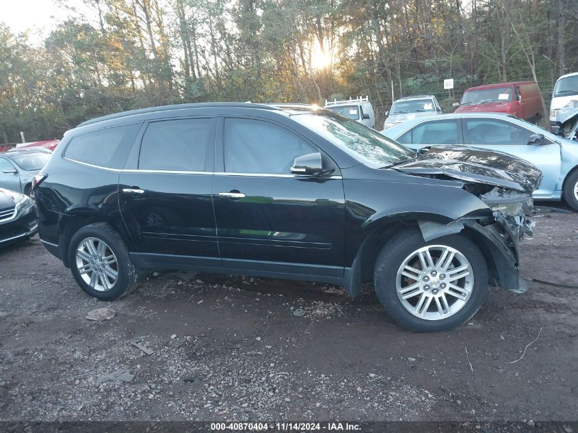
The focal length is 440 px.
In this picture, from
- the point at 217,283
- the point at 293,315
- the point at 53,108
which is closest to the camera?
the point at 293,315

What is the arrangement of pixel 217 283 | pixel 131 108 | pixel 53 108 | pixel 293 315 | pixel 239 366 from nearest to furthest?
pixel 239 366 < pixel 293 315 < pixel 217 283 < pixel 131 108 < pixel 53 108

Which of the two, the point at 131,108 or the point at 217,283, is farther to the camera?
the point at 131,108

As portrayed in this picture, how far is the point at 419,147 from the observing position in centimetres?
719

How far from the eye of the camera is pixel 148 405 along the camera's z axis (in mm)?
2865

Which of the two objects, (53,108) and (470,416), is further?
(53,108)

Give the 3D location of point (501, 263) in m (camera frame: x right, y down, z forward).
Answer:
(1.61, 0.36, 3.31)

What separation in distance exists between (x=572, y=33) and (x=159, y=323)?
2394cm

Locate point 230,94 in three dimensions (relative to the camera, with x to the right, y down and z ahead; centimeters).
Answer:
(-351, -726, 2597)

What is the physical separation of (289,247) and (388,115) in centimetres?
1398

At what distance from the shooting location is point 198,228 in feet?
13.0

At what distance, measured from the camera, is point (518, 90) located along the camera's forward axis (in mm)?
14367

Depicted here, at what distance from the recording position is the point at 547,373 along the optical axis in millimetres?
2844

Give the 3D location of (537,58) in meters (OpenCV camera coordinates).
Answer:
(11.95, -7.61, 20.97)

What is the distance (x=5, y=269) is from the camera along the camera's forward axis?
5.98 m

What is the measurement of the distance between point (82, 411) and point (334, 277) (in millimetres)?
2043

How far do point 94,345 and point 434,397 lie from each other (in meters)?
2.74

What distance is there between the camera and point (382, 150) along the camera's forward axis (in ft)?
13.4

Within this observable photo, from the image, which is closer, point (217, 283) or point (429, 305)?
point (429, 305)

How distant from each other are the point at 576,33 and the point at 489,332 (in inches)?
896

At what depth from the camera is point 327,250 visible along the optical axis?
3557mm

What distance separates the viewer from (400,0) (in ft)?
75.4

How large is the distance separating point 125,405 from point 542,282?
3783 mm
